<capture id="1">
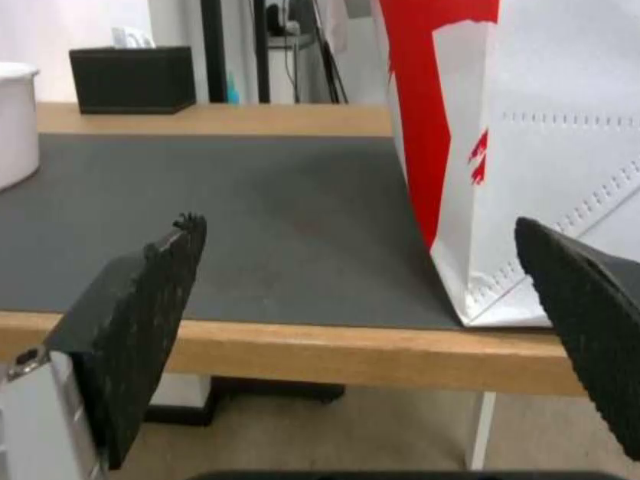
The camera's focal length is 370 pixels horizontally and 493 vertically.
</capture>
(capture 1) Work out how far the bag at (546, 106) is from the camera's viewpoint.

About 8.2 in

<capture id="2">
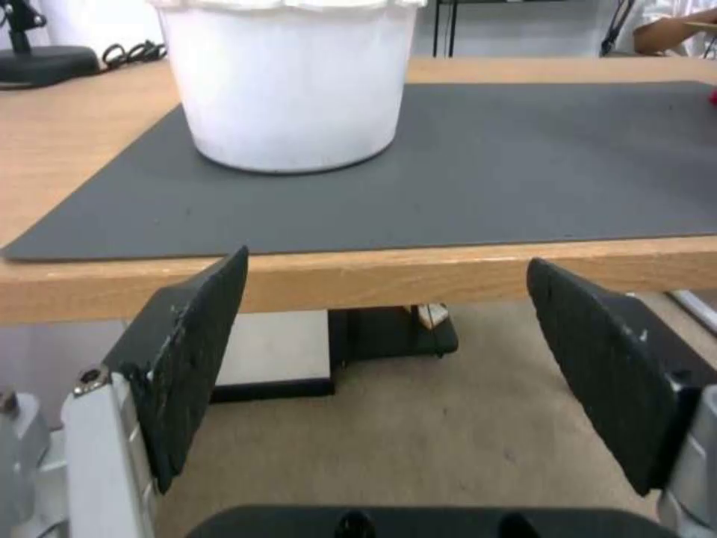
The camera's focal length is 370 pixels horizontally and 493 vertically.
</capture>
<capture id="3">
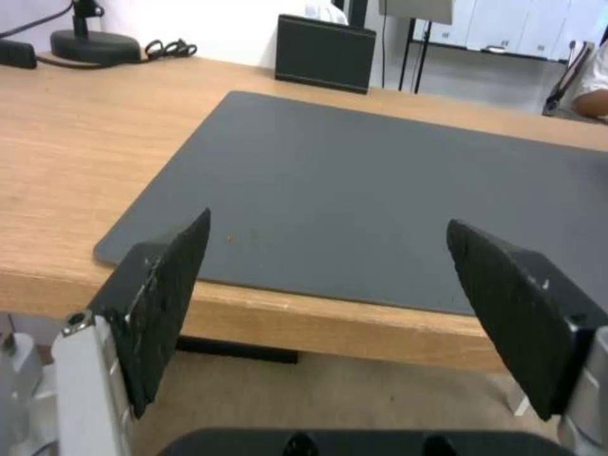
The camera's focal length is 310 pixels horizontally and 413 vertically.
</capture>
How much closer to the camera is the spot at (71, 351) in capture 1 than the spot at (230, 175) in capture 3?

8.3 in

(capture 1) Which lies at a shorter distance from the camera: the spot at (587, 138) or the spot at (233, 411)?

The spot at (587, 138)

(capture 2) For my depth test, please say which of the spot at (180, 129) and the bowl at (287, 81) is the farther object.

The spot at (180, 129)

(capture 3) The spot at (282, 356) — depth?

About 44.1 in

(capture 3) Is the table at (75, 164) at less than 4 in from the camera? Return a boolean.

False

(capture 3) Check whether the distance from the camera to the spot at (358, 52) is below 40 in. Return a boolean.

True

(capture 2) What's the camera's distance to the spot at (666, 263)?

About 9.3 in

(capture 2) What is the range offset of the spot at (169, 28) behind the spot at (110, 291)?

About 2.3 in

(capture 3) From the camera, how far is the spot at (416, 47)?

About 108.6 in

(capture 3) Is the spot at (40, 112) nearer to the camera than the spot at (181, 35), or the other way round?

The spot at (40, 112)

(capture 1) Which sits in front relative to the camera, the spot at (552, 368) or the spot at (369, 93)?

The spot at (552, 368)

